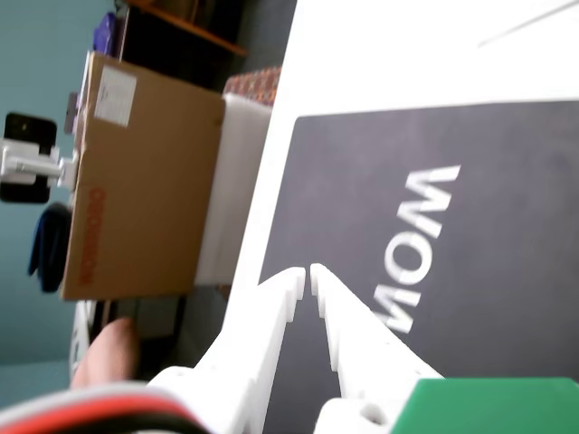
How much distance separates the camera from the point at column 57, row 22? I need it in millimetres. Return JSON.
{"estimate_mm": 2446}

What's the distance to the point at column 481, row 86 from the camera position? I need it in millimetres. Return JSON.
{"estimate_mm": 214}

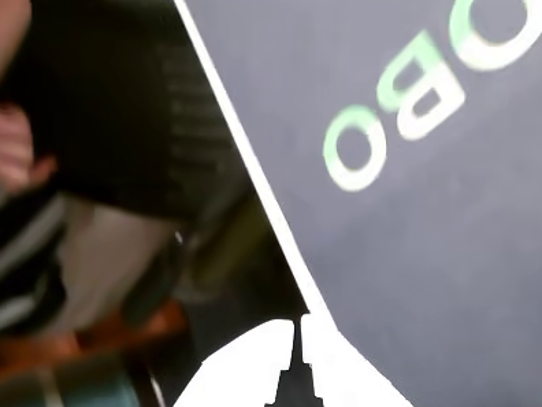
How much distance separates the camera from the point at column 158, row 232? I need it in millimetres. Return JSON.
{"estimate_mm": 594}

What's the distance to the point at column 318, row 129 from the camera position? I need it in millimetres. Return JSON.
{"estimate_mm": 263}

